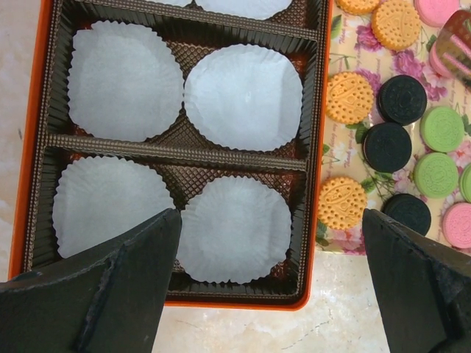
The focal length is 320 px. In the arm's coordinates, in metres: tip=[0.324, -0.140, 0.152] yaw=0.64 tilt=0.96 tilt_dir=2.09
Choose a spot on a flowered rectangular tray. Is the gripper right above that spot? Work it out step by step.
Flowered rectangular tray: at (359, 55)
Going straight down, the gripper lands at: (243, 211)
Offset right in the picture ~ 0.108 m
Offset up in the picture ~ 0.147 m
Picture right, in the arm's axes = (cos(yaw), sin(yaw)) = (cos(0.64), sin(0.64)) = (0.802, 0.597)
Picture up, in the arm's axes = (-sin(yaw), cos(yaw)) = (-0.597, 0.802)
Move = offset right * picture right + offset up * picture up = 0.108 * (0.802, 0.597) + 0.147 * (-0.597, 0.802) = (-0.001, 0.182) m
New position = tip + move = (0.324, -0.140) + (-0.001, 0.182) = (0.323, 0.042) m
Length of the move = sqrt((-0.001)**2 + 0.182**2) = 0.182 m
Lined up (within 0.02 m)? 0.182 >= 0.02, so no
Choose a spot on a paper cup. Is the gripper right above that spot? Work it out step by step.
Paper cup: at (125, 77)
Going straight down, the gripper lands at: (243, 211)
Offset right in the picture ~ -0.101 m
Offset up in the picture ~ 0.112 m
Picture right, in the arm's axes = (cos(yaw), sin(yaw)) = (cos(0.64), sin(0.64)) = (0.802, 0.597)
Picture up, in the arm's axes = (-sin(yaw), cos(yaw)) = (-0.597, 0.802)
Move = offset right * picture right + offset up * picture up = -0.101 * (0.802, 0.597) + 0.112 * (-0.597, 0.802) = (-0.148, 0.030) m
New position = tip + move = (0.324, -0.140) + (-0.148, 0.030) = (0.176, -0.110) m
Length of the move = sqrt((-0.148)**2 + 0.030**2) = 0.151 m
Lined up (within 0.02 m)? 0.151 >= 0.02, so no
